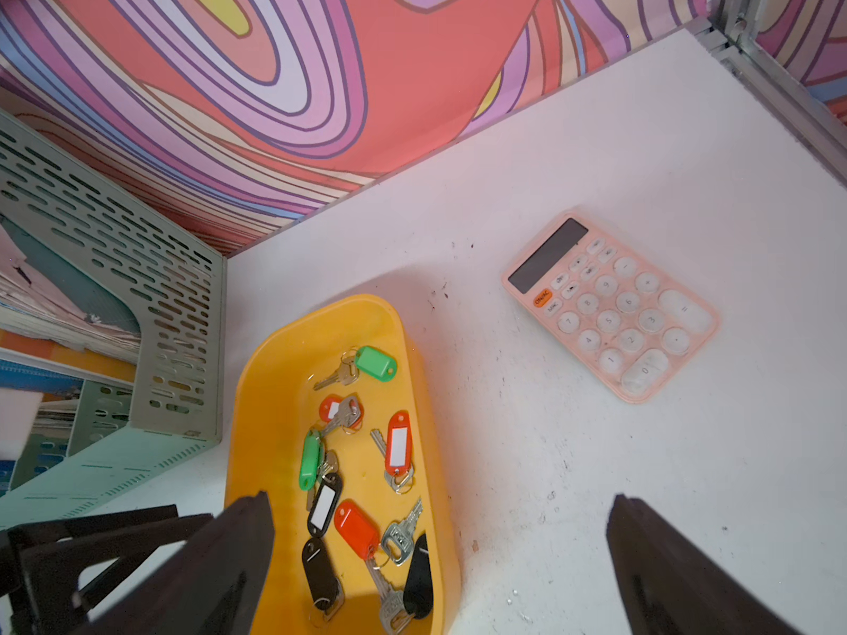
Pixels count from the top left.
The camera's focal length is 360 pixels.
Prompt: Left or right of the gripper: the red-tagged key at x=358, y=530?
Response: Left

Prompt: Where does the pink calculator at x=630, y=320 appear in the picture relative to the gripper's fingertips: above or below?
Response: Above

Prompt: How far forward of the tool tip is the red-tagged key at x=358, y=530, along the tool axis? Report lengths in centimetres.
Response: 12.4 centimetres

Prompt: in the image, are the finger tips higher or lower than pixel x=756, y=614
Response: Higher

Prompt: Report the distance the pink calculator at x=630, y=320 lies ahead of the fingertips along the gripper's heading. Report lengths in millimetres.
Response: 176 millimetres

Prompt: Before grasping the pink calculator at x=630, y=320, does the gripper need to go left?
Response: No

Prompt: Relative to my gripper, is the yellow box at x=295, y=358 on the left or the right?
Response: Left

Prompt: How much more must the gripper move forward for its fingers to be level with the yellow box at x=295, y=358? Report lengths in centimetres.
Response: 24.0 centimetres

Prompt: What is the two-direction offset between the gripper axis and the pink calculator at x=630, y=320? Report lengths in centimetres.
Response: Right by 13.7 centimetres / down by 3.3 centimetres

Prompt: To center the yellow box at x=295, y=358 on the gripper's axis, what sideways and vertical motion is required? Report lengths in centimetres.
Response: Left by 15.4 centimetres / down by 10.7 centimetres

